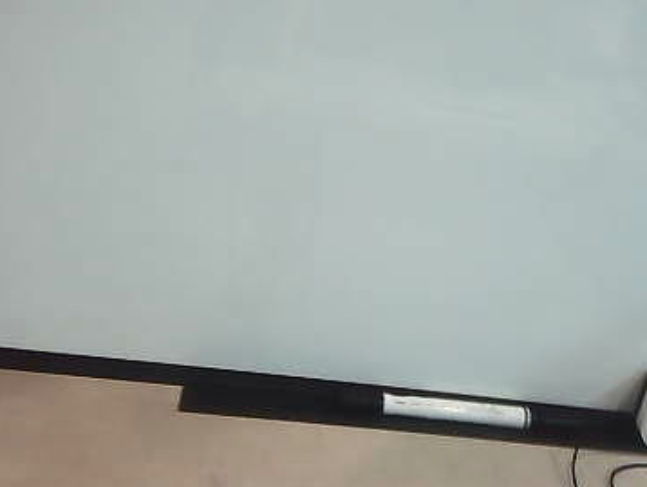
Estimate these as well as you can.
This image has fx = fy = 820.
**Question:** need distance the point at [33, 324] to the point at [496, 6]
(in centimetres)
**Answer:** 35.7

**Question:** Checking: how far is the point at [246, 324] from the point at [123, 227]? (in centimetres)
**Answer:** 10.5

**Question:** Determine whether the point at [51, 178] is positioned at a distance of less than 70 centimeters from the camera.
**Answer:** Yes

**Question:** Is the point at [505, 420] nearer than 30 centimeters to the camera or not?
**Answer:** No

**Question:** Tell me how far it is between the point at [505, 420] and the point at [340, 73]. (in centimetres)
**Answer:** 27.5

